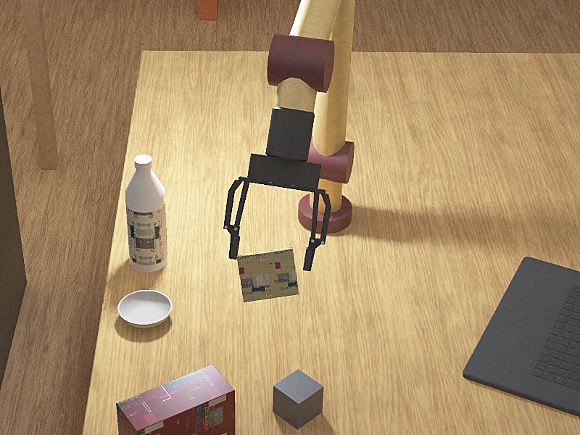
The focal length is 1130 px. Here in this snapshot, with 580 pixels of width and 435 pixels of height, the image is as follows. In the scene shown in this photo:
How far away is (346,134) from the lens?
2.457m

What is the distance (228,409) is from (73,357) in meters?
1.340

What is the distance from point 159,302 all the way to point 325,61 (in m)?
0.556

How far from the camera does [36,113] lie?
3522 mm

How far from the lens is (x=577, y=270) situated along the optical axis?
2058mm

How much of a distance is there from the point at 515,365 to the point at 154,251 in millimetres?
656

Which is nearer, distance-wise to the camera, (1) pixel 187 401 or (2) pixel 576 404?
(1) pixel 187 401

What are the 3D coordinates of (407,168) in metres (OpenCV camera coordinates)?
(0.242, -0.101, 2.350)

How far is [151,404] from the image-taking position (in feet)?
5.332

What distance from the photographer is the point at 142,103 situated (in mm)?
2546

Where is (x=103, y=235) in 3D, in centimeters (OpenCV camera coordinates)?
(-55.3, 5.3, 336.2)

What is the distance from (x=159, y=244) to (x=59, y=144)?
1.859 metres

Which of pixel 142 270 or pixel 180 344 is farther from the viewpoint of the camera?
pixel 142 270

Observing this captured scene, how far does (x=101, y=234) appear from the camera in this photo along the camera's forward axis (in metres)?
3.364

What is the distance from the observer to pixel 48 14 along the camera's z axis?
4.598 meters

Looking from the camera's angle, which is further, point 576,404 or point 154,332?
point 154,332

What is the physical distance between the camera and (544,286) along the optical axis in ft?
6.623
